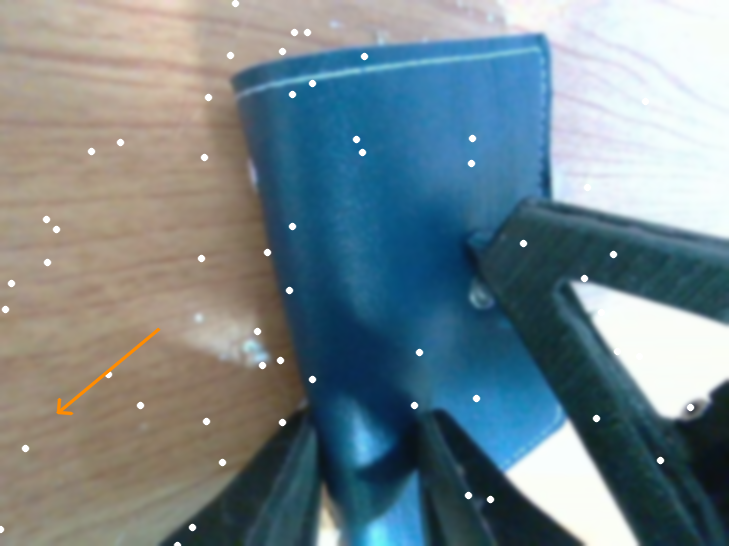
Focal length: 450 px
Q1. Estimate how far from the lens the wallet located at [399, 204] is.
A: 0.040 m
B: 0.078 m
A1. B

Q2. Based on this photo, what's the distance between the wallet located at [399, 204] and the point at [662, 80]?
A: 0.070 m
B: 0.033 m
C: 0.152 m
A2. C

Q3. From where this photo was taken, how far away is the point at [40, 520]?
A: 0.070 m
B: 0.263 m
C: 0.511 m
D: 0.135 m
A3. A

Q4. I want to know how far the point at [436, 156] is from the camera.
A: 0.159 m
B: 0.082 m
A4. B

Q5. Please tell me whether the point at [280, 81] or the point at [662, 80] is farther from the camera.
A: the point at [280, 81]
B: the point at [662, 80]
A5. B

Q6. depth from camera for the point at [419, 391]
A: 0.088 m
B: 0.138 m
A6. A

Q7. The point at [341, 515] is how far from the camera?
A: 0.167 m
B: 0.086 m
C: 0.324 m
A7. B

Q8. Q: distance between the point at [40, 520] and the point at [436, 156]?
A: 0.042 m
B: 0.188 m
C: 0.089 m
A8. C

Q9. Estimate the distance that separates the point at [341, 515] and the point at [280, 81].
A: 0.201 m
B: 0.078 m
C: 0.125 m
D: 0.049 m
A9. B

